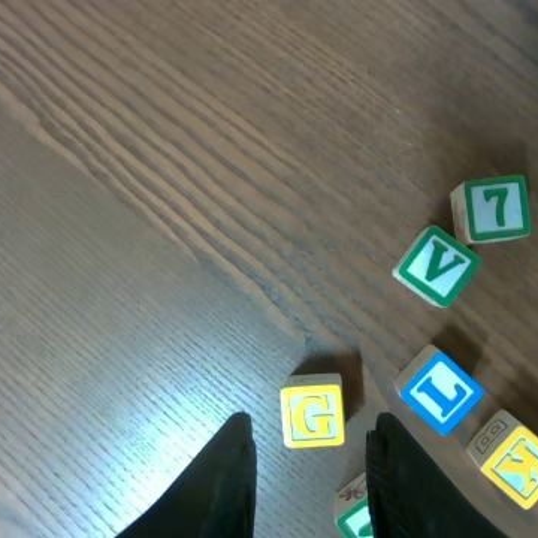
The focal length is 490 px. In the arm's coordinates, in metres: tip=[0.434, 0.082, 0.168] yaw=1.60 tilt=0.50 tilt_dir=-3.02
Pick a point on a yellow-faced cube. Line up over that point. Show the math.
Yellow-faced cube: pixel (311, 393)
Spot straight below the gripper: (320, 345)
Gap right in the picture ≈ -0.004 m
Gap up in the picture ≈ -0.021 m
Picture right, in the arm's axes = (cos(yaw), sin(yaw)) = (cos(1.60), sin(1.60)) = (-0.029, 1.000)
Picture up, in the arm's axes = (-sin(yaw), cos(yaw)) = (-1.000, -0.029)
Move = gap right · picture right + gap up · picture up = -0.004 · (-0.029, 1.000) + (-0.021) · (-1.000, -0.029) = (0.021, -0.003) m
New position = tip + move = (0.434, 0.082) + (0.021, -0.003) = (0.455, 0.079) m
Distance to move = √(0.021² + (-0.003)²) = 0.021 m
Already lined up (within 0.02 m)? 0.021 ≥ 0.02, so no
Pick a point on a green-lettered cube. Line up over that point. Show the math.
Green-lettered cube: pixel (438, 266)
Spot straight below the gripper: (320, 345)
Gap right in the picture ≈ 0.057 m
Gap up in the picture ≈ 0.042 m
Picture right, in the arm's axes = (cos(yaw), sin(yaw)) = (cos(1.60), sin(1.60)) = (-0.029, 1.000)
Picture up, in the arm's axes = (-sin(yaw), cos(yaw)) = (-1.000, -0.029)
Move = gap right · picture right + gap up · picture up = 0.057 · (-0.029, 1.000) + 0.042 · (-1.000, -0.029) = (-0.044, 0.056) m
New position = tip + move = (0.434, 0.082) + (-0.044, 0.056) = (0.390, 0.138) m
Distance to move = √((-0.044)² + 0.056²) = 0.071 m
Already lined up (within 0.02 m)? 0.071 ≥ 0.02, so no
